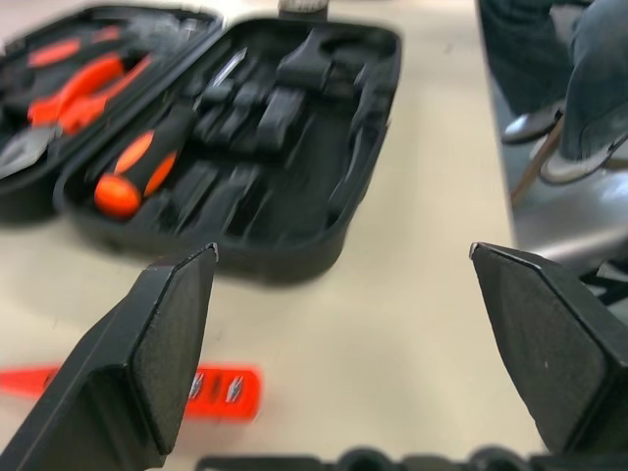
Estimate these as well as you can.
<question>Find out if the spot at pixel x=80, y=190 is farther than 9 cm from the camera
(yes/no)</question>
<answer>Yes.</answer>
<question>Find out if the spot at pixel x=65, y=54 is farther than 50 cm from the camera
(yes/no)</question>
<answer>No.</answer>
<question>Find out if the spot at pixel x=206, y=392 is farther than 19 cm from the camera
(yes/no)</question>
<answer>No.</answer>
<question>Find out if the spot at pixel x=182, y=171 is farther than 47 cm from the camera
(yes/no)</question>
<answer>No.</answer>
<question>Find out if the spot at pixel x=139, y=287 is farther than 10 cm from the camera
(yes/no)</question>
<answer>No.</answer>
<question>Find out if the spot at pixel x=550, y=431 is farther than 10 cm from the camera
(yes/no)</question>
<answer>No.</answer>
